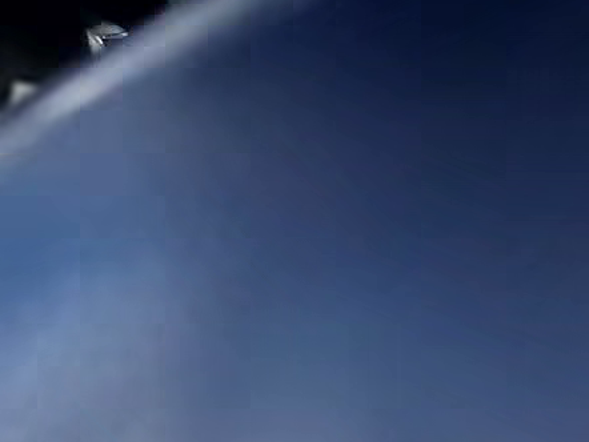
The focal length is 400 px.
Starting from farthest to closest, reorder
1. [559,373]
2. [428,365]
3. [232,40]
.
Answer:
[232,40]
[428,365]
[559,373]

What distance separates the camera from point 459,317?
107mm

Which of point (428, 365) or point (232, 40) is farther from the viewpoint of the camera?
point (232, 40)

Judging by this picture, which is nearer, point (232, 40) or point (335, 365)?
point (335, 365)

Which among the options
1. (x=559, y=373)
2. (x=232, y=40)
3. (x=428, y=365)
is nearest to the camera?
(x=559, y=373)

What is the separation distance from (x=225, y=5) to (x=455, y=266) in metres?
0.103

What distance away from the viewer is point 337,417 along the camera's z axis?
0.107 m

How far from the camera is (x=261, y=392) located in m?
0.110

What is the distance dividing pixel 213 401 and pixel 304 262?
47 millimetres

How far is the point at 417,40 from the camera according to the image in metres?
0.121

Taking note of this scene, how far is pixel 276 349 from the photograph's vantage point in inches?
4.40

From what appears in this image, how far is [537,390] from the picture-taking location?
8.3 centimetres

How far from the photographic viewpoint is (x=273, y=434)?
10.5 cm

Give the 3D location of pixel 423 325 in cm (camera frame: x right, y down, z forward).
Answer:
(3.2, 2.7, 10.8)

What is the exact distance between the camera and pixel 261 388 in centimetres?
11.0

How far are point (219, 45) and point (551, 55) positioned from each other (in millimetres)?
103

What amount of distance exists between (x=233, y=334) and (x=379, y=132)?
0.075 meters

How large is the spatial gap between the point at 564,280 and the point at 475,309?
0.77 inches

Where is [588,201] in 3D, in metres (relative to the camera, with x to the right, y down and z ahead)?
(0.084, -0.005, 0.129)

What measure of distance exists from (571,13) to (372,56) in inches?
1.97

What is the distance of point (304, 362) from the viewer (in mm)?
109

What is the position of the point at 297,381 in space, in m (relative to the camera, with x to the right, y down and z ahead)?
(0.001, 0.043, 0.109)

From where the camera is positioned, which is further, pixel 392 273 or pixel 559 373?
pixel 392 273
